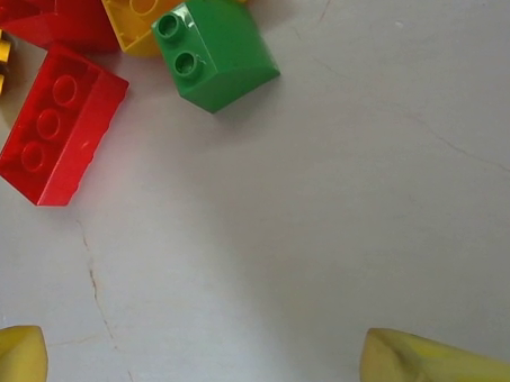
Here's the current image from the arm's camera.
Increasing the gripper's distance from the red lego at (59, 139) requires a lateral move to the right.
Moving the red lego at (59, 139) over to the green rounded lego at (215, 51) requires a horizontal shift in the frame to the right.
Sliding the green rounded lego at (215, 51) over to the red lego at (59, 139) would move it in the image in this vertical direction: down.
